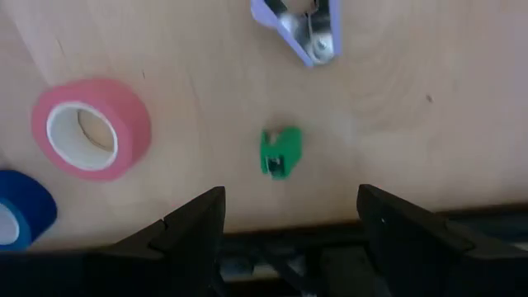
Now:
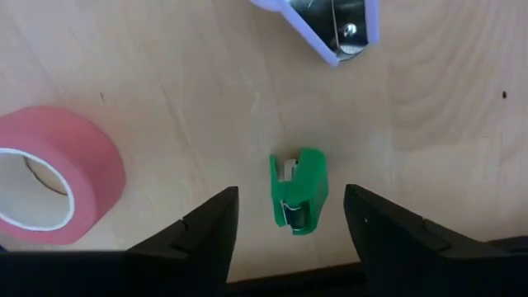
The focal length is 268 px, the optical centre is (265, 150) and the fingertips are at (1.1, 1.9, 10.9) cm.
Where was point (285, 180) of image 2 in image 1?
[270, 144]
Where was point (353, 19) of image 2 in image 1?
[324, 37]
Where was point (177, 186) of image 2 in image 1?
[190, 146]
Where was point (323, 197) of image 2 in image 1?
[297, 158]
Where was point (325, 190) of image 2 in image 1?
[299, 154]
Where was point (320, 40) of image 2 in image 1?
[302, 50]
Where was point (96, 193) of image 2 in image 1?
[133, 145]
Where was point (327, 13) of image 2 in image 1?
[305, 31]
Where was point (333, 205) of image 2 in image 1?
[306, 169]
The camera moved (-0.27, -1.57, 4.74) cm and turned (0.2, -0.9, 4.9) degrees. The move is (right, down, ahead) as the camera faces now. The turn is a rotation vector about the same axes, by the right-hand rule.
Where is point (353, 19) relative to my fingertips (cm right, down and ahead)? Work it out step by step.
Match in image 1: (324, 37)
Lens distortion: small
Corrected for the turn = (324, 37) rotated by (-0.2, 0.9, -4.9) degrees = (318, 33)
Parallax in x = 318 - 353 = -35 px
Pixels from centre = 318 - 265 = 53 px
Depth = (focal length * move right - pixels from centre * move ahead) / parallax = (268 * (-0.27) - 53 * 4.74) / (-35) = (-72.36 - 251.22) / (-35) = -323.58 / (-35) = 9.2 cm
Right of the camera = (x - centre x) * depth / focal length = (353 - 265) * 9.2 / 268 = 3.0 cm
Down from the camera = (y - centre y) * depth / focal length = (19 - 150) * 9.2 / 268 = -4.5 cm
Offset = (right, down, depth) - fingertips = (3.0, -4.5, 9.2) - (1.1, 1.9, 10.9) = (1.9, -6.4, -1.7) cm
Would the fingertips close on that exact spot? no
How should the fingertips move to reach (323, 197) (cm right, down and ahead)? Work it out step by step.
Match in image 1: (297, 158)
Lens distortion: small
Corrected for the turn = (297, 158) rotated by (-0.2, 0.9, -4.9) degrees = (302, 156)
Parallax in y = 156 - 197 = -41 px
Pixels from centre = 156 - 150 = 6 px
Depth = (focal length * move down - pixels from centre * move ahead) / parallax = (268 * (-1.57) - 6 * 4.74) / (-41) = (-420.76 - 28.44) / (-41) = -449.2 / (-41) = 11.0 cm
Right of the camera = (x - centre x) * depth / focal length = (323 - 265) * 11.0 / 268 = 2.4 cm
Down from the camera = (y - centre y) * depth / focal length = (197 - 150) * 11.0 / 268 = 1.9 cm
Offset = (right, down, depth) - fingertips = (2.4, 1.9, 11.0) - (1.1, 1.9, 10.9) = (1.3, 0.0, 0.1) cm
Would the fingertips close on that exact spot? yes
